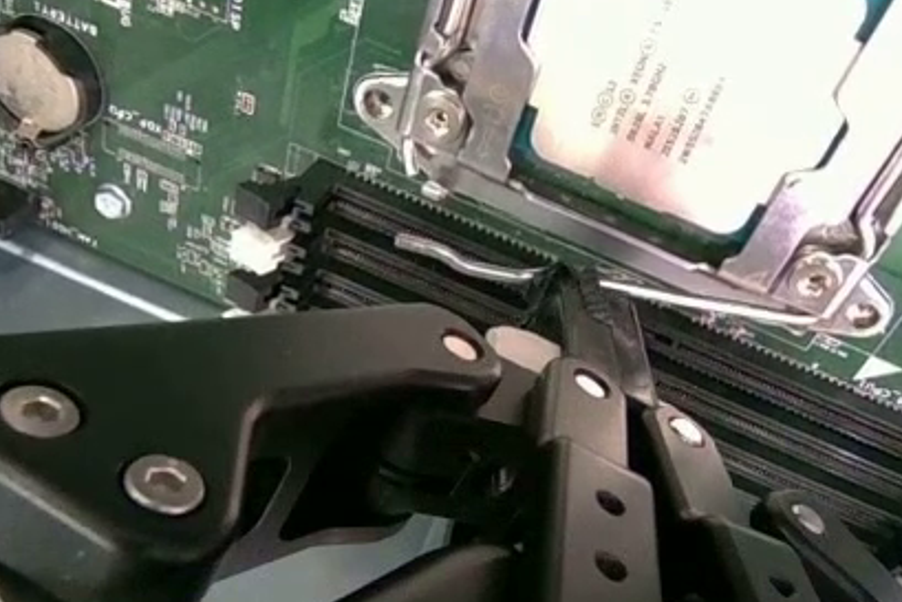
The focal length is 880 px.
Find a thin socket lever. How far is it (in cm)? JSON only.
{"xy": [686, 298], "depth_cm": 16.2}
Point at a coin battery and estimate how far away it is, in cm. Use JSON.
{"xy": [29, 76], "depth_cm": 16.6}
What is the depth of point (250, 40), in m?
0.157
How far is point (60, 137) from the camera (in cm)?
17.5
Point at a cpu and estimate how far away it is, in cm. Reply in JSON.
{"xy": [700, 67], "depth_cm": 13.1}
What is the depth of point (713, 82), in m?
0.132
